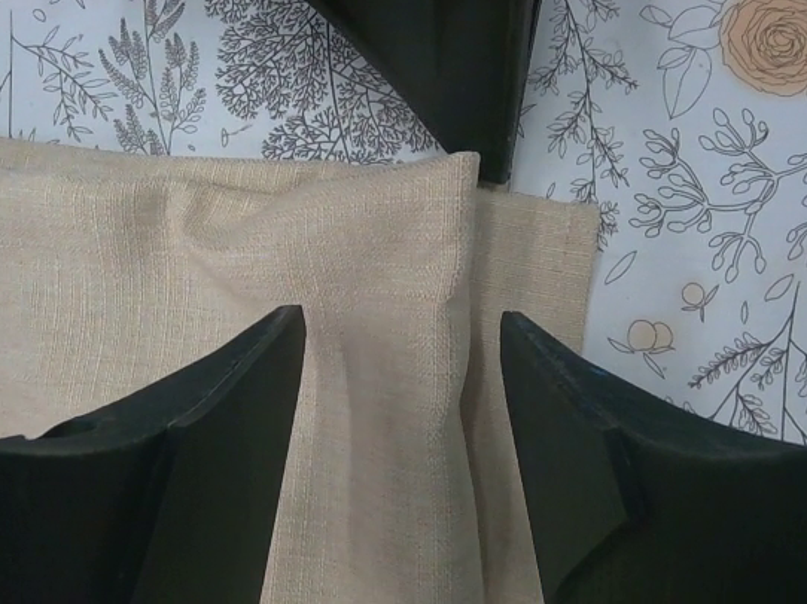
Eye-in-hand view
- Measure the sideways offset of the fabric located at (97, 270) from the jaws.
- Something like 10.3 centimeters left.
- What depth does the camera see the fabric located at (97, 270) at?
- The camera is 19.6 centimeters from the fabric located at (97, 270).
